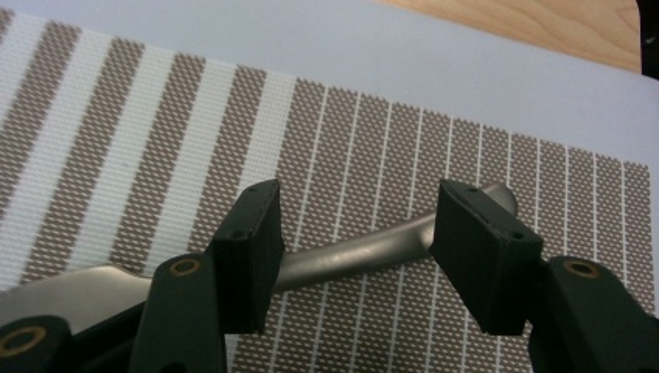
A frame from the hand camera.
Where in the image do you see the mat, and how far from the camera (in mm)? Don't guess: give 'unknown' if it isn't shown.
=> (373, 156), 127 mm
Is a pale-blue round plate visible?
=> No
